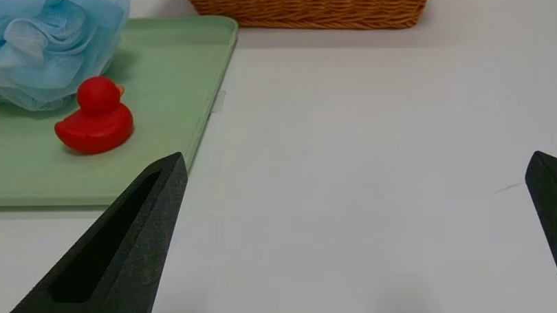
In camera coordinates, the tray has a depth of 29 centimeters.
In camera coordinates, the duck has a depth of 30 centimeters.
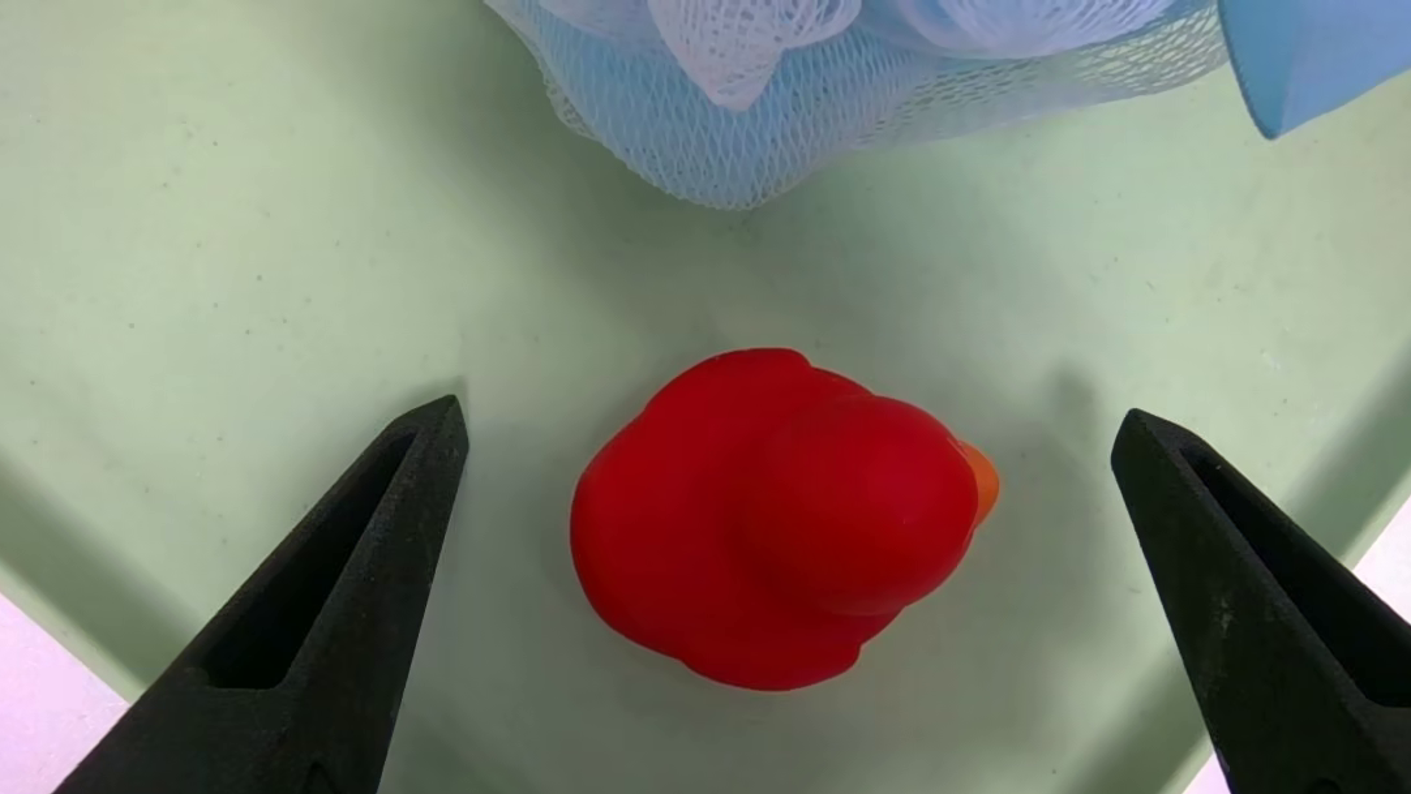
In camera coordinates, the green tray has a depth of 12 centimeters.
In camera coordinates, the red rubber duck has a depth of 10 centimeters.
